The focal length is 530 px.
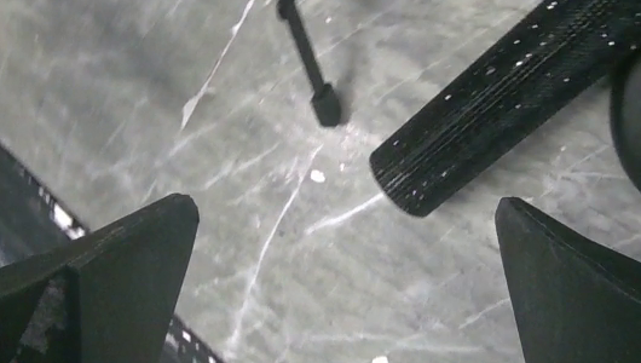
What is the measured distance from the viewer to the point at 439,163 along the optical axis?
22.2 centimetres

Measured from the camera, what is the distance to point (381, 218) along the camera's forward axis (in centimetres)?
27.3

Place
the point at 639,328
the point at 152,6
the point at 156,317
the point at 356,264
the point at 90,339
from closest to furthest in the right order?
the point at 639,328, the point at 90,339, the point at 156,317, the point at 356,264, the point at 152,6

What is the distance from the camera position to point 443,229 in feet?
0.855

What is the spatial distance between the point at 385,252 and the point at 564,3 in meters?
0.149

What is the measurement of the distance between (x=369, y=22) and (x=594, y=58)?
0.109 metres

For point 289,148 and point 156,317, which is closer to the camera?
point 156,317

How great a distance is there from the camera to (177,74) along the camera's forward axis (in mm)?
309

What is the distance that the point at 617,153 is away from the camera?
219mm

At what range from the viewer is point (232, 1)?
0.285 meters

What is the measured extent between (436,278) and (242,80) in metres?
0.148

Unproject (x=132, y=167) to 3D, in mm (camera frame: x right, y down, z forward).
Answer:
(-116, -9, 335)

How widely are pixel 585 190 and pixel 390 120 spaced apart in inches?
3.83

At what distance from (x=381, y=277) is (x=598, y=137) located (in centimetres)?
12.8

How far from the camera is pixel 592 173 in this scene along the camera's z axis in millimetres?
227

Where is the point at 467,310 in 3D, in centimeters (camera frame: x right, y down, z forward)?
(7.4, 6.4, 26.4)

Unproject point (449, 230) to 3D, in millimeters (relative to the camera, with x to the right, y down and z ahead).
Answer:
(64, 24, 260)

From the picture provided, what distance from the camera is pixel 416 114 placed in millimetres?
230

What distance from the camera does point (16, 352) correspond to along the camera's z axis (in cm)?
8.0

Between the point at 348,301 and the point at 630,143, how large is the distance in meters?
0.162

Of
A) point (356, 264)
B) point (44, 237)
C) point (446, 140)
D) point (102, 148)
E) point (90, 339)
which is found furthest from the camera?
point (44, 237)

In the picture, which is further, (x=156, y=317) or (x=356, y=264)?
(x=356, y=264)
